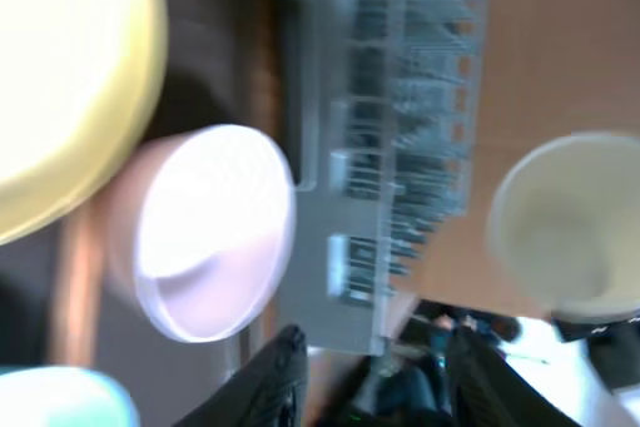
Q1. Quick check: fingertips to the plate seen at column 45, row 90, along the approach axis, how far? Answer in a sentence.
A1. Looking down the gripper's axis, the fingertips are behind the plate seen at column 45, row 90 by 10.0 cm.

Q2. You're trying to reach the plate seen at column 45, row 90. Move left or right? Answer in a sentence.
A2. Relative to the gripper, the plate seen at column 45, row 90 is on the left.

